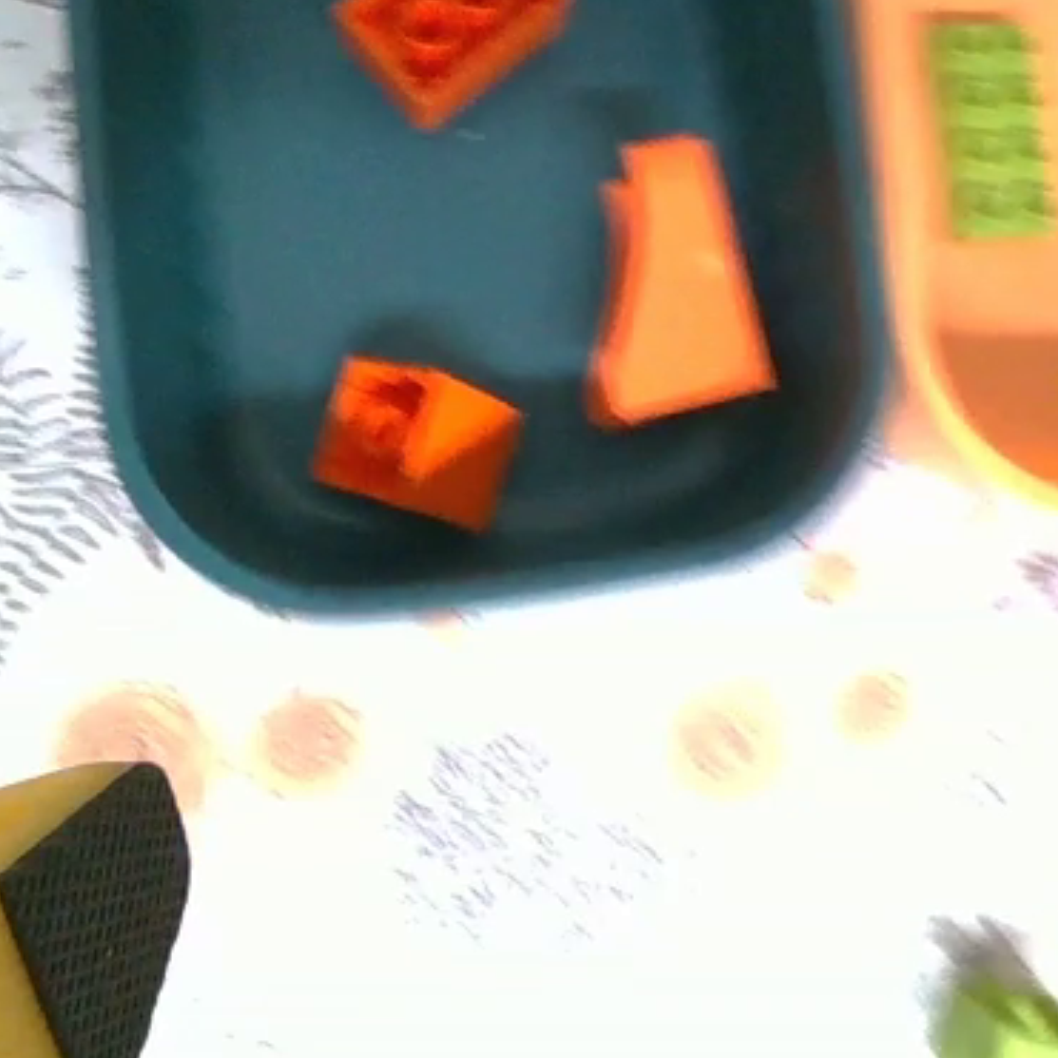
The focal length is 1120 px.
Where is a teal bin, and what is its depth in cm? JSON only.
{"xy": [280, 229], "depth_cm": 28.4}
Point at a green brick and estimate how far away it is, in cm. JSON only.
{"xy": [1005, 1036], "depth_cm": 26.6}
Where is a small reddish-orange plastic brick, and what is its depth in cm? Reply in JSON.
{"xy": [457, 15], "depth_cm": 27.8}
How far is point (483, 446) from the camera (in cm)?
26.6
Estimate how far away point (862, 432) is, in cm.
24.1
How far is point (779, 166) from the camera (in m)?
0.280
